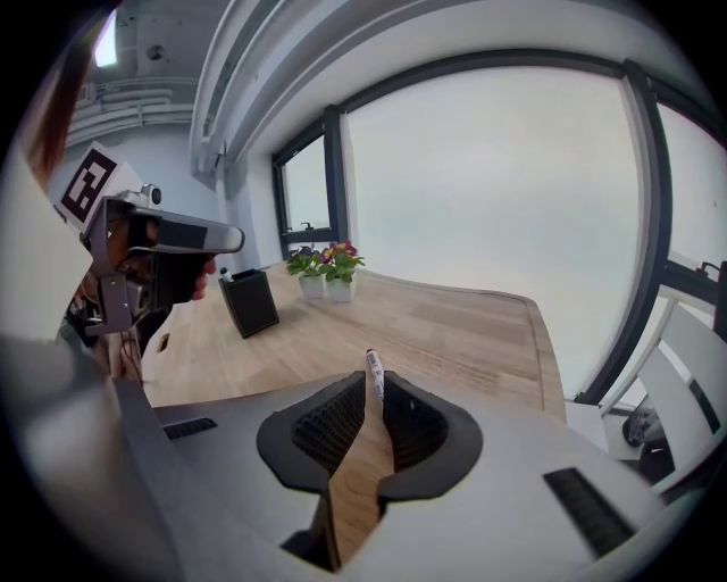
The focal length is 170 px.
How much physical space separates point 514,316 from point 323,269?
438 millimetres

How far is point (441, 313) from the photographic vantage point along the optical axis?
35.1 cm

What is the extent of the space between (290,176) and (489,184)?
160.1 centimetres

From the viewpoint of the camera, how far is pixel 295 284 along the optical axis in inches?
23.38

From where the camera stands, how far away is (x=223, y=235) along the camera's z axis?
0.121 meters

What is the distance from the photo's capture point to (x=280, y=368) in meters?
0.223

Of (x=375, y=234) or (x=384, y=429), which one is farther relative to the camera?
(x=375, y=234)

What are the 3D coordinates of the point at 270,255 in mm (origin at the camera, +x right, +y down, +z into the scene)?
(-1049, -354, 1591)

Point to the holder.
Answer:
[250, 300]

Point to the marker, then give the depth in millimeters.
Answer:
(374, 364), 211 millimeters

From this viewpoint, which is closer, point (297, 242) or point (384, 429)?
point (384, 429)

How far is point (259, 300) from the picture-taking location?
0.307m

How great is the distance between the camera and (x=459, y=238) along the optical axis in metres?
0.733

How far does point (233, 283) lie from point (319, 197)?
1.180 metres

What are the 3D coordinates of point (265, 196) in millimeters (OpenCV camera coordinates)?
(-1062, -924, 1402)

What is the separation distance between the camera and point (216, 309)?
16.62 inches

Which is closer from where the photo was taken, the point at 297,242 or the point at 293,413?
the point at 293,413

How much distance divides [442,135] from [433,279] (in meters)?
0.716

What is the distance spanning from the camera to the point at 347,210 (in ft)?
3.539
